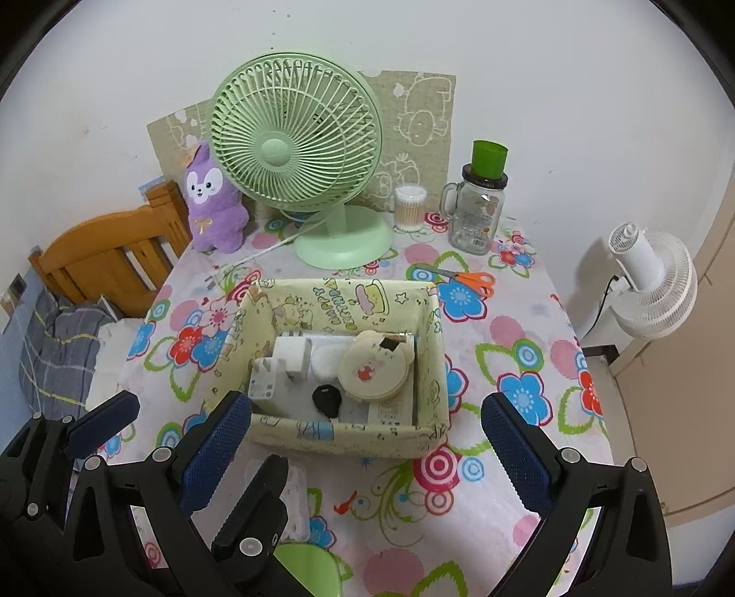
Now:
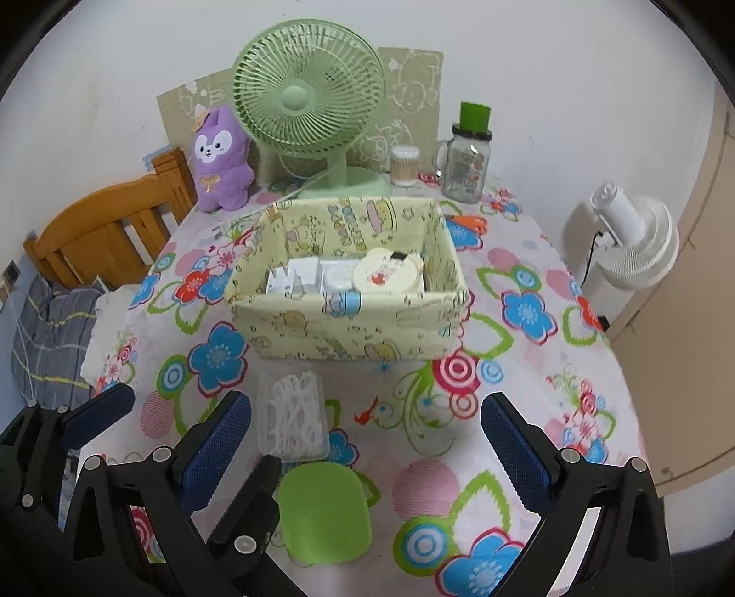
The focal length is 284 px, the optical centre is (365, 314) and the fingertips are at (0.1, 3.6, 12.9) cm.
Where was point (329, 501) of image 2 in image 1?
[307, 574]
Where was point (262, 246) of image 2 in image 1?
[244, 337]
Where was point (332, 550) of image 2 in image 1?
out of view
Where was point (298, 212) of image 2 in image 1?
[283, 292]
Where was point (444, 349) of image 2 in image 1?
[424, 455]
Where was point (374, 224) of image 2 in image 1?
[364, 307]
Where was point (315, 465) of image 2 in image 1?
[296, 546]
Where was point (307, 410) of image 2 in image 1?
[289, 503]
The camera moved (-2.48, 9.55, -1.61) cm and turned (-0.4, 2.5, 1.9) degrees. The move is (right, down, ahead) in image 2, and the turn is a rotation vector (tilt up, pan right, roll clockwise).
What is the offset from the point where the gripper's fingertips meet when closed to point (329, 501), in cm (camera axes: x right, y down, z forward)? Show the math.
Same point in image 1: (307, 574)
Lens distortion: too large to triangulate
Depth ≈ 19.3 cm
Right of the camera ≈ -2.9 cm
Down from the camera ≈ 15.2 cm
Offset = (right, down, depth) - fingertips = (-2.9, 15.2, 19.3) - (0.1, 3.6, 12.9) = (-3.0, 11.6, 6.4) cm
Between the fingers? no
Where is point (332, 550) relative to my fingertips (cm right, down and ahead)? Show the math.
Same point in image 1: out of view, so can't triangulate
Depth ≈ 16.5 cm
Right of the camera ≈ -2.6 cm
Down from the camera ≈ 18.6 cm
Offset = (right, down, depth) - fingertips = (-2.6, 18.6, 16.5) - (0.1, 3.6, 12.9) = (-2.7, 15.0, 3.6) cm
Between the fingers? no
